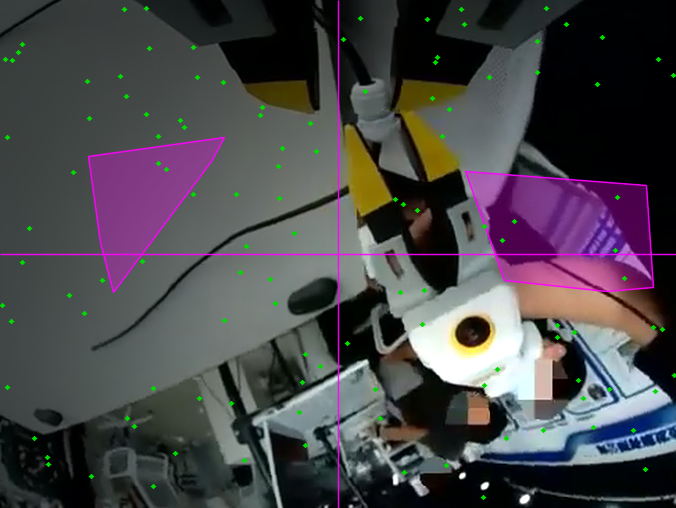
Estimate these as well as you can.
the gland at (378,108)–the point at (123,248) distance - 33.6 cm.
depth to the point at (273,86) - 8.3 cm.
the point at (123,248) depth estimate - 29.4 cm.
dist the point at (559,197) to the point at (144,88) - 150.0 cm.
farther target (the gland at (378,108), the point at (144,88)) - The point at (144,88).
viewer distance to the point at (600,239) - 92.8 cm.
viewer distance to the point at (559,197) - 107.5 cm.
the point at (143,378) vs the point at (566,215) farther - The point at (566,215).
